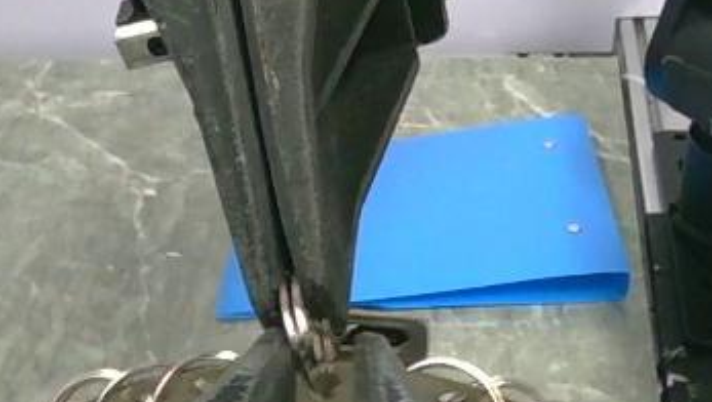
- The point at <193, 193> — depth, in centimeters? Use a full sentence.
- The distance from the camera to the point at <193, 193> is 59.8 cm.
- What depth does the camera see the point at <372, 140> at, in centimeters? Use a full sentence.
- The range from the camera to the point at <372, 140> is 18.1 cm.
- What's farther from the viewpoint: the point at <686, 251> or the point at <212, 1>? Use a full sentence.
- Between the point at <212, 1> and the point at <686, 251>, the one that lies farther from the camera is the point at <686, 251>.
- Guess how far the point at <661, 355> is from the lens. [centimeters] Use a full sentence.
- From where the picture was taken, the point at <661, 355> is about 43.7 cm away.
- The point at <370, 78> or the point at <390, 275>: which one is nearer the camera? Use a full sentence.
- The nearer to the camera, of the point at <370, 78> and the point at <390, 275>, is the point at <370, 78>.
